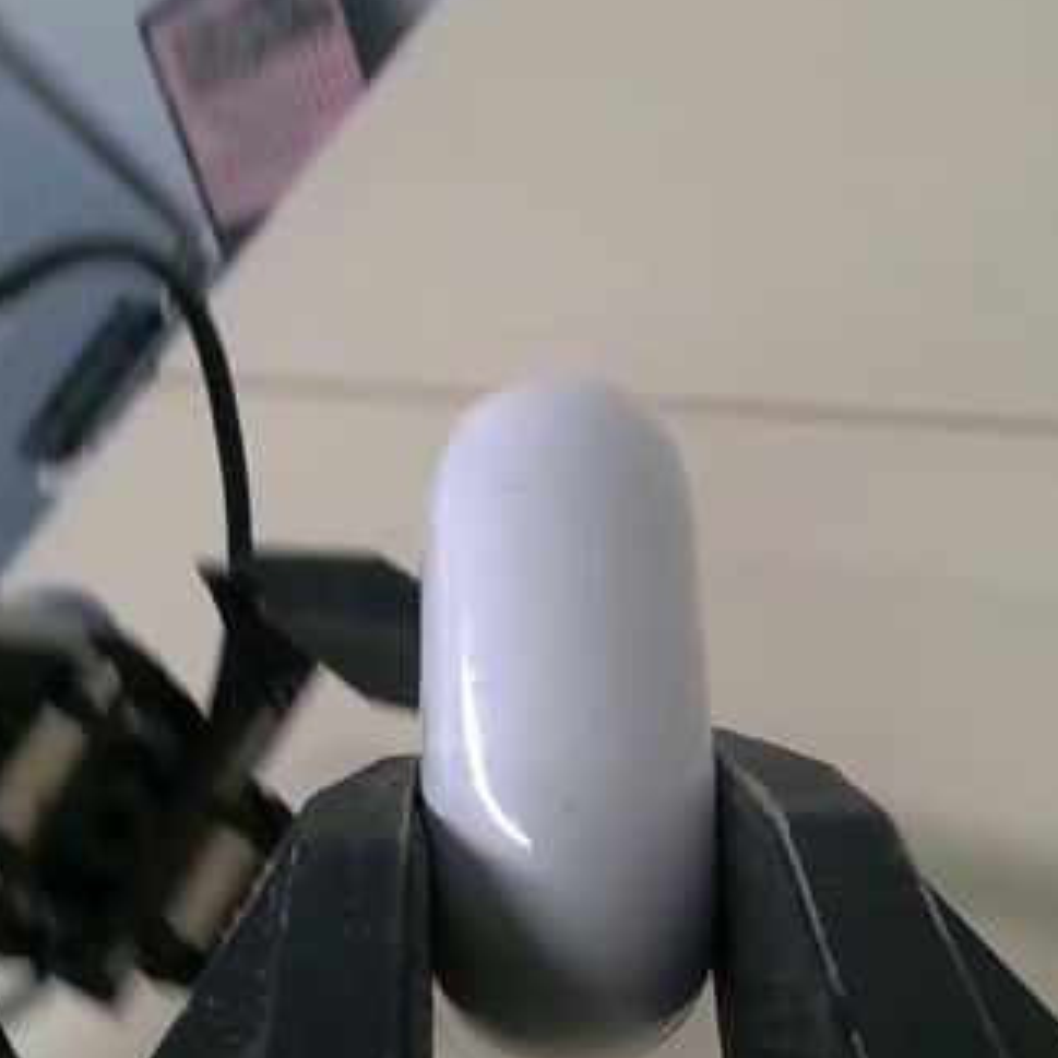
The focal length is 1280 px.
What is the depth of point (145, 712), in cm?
20.4
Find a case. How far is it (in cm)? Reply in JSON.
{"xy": [561, 686], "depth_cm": 8.7}
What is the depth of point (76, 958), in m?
0.196
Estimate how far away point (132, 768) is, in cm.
20.2
